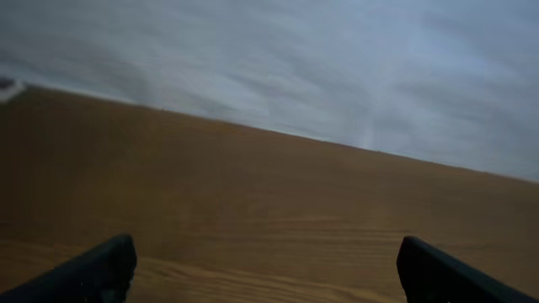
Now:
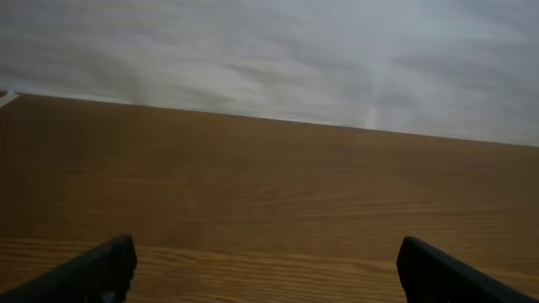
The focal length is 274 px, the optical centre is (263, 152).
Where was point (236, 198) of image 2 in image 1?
[228, 213]
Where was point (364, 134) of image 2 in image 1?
[358, 153]
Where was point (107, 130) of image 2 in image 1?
[109, 130]
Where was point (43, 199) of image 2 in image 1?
[43, 201]
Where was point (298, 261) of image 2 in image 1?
[280, 283]
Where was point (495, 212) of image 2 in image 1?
[473, 247]
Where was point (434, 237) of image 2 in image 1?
hidden
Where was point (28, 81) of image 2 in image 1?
[34, 71]
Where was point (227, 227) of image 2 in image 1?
[217, 243]
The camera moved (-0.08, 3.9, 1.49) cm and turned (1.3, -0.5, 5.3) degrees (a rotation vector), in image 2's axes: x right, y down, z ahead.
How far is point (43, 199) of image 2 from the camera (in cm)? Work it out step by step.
In image 1: (43, 201)
Lens distortion: small
Without the rotation = (43, 201) rotated by (-1.3, 0.5, -5.3) degrees = (52, 227)
Disparity in y = 227 - 199 = 28 px
Pixels from centre = 227 - 152 = 75 px
Depth = (focal length * move down - pixels from centre * move ahead) / disparity = (274 * 3.9 - 75 * 1.49) / 28 = (1068.6 - 111.75) / 28 = 956.85 / 28 = 34.2 cm
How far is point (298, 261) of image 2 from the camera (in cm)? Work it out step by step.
In image 1: (280, 283)
Lens distortion: small
Without the rotation = (280, 283) rotated by (-1.3, 0.5, -5.3) degrees = (295, 289)
Disparity in y = 289 - 261 = 28 px
Pixels from centre = 289 - 152 = 137 px
Depth = (focal length * move down - pixels from centre * move ahead) / disparity = (274 * 3.9 - 137 * 1.49) / 28 = (1068.6 - 204.13) / 28 = 864.47 / 28 = 30.9 cm
